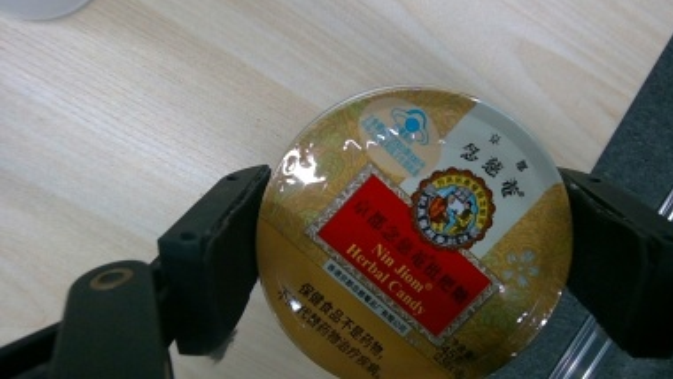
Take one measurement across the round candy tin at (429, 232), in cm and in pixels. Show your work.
Actual size ≈ 6.0 cm
Edge pixels: (259, 232), (571, 232)
Size in the image = 571 - 259 = 312 px
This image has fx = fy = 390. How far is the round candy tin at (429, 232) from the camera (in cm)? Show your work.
Distance = focal length · actual size / size in the image = 390 · 6.0 / 312 = 7.5 cm
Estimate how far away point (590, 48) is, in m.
0.16
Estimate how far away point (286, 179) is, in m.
0.07
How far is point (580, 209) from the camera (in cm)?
8.0
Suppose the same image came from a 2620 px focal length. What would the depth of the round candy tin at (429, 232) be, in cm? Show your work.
Distance = focal length · actual size / size in the image = 2620 · 6.0 / 312 = 50.4 cm
